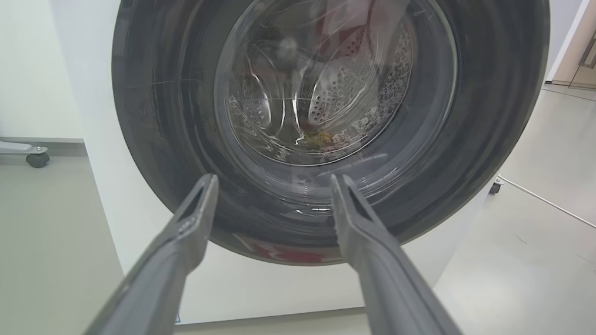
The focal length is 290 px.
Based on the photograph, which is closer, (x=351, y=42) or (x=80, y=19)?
(x=80, y=19)

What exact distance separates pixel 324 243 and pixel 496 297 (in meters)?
0.647

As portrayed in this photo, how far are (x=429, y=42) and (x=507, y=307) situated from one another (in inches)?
30.24

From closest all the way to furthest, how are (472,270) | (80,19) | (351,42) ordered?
(80,19)
(351,42)
(472,270)

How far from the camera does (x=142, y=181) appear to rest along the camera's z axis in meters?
0.364

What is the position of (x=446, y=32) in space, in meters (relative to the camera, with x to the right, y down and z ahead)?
(0.172, -0.157, 0.341)

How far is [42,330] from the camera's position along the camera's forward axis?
0.479m

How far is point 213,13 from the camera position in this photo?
276 millimetres

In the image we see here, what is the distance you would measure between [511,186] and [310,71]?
1.351 m

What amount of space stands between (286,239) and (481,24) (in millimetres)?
361

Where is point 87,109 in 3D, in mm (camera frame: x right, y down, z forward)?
(-239, -67, 301)

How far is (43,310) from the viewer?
1.671 ft

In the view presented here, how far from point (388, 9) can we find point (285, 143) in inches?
8.28

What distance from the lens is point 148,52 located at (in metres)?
0.268

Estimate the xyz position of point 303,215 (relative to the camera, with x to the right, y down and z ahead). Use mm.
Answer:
(8, 73, 431)

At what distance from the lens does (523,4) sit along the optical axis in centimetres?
31.3

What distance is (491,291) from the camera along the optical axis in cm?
79.8

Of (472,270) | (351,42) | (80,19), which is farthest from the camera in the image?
(472,270)

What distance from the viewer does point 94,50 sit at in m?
0.273

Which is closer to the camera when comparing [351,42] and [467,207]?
[351,42]

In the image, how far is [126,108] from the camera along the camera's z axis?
0.946ft

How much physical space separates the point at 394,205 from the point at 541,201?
46.81 inches
